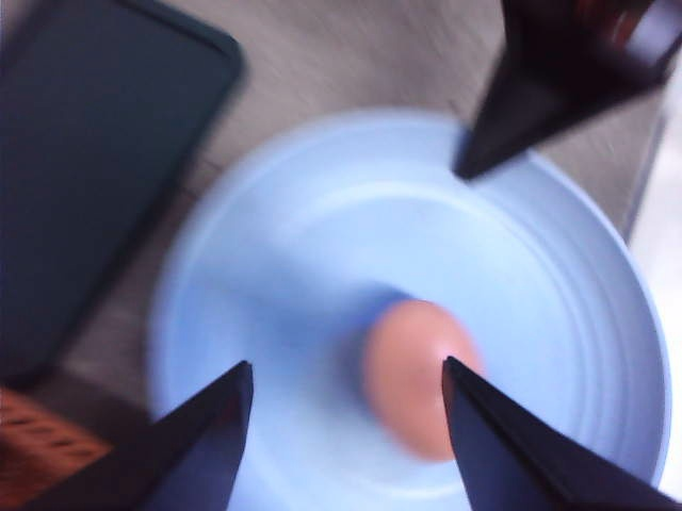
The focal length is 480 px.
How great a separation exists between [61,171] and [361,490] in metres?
0.269

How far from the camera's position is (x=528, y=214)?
0.233m

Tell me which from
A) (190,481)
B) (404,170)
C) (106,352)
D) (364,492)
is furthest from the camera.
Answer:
(106,352)

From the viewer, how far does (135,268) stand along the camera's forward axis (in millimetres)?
301

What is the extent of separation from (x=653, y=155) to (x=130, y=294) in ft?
1.135

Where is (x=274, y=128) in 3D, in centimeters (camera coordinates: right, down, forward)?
(-5.4, -8.6, 32.8)

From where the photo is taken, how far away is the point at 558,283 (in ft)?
0.756

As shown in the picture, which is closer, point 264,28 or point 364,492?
point 364,492

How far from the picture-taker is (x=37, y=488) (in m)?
0.255

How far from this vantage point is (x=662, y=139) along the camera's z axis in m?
0.323

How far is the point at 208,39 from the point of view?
0.341 m

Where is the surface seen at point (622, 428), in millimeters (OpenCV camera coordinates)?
(113, 73, 205)

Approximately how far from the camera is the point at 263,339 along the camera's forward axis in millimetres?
220

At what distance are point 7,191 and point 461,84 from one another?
0.307 m

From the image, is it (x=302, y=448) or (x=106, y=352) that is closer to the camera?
(x=302, y=448)

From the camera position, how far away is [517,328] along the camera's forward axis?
0.229 m

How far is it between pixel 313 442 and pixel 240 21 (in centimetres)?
29.4

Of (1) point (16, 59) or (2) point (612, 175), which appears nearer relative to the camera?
(2) point (612, 175)

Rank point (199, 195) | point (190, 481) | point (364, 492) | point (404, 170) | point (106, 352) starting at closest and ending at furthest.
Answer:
point (190, 481) < point (364, 492) < point (404, 170) < point (106, 352) < point (199, 195)

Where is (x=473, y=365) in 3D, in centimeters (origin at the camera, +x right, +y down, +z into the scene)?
(4.9, 4.5, 19.9)

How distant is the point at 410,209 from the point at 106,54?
0.256 metres

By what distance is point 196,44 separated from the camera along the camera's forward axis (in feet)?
1.123

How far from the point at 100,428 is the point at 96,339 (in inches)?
2.02
